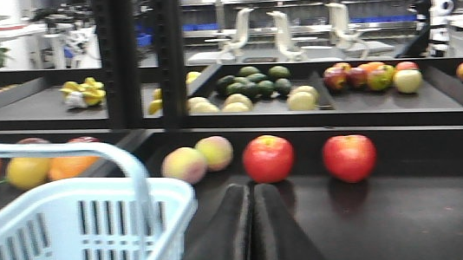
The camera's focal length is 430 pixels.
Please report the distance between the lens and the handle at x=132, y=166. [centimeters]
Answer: 35.3 centimeters.
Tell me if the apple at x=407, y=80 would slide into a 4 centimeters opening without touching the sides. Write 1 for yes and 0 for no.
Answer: 0
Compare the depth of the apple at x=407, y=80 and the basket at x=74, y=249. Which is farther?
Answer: The apple.
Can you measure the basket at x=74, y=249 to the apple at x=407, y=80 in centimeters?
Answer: 116.3 centimeters.
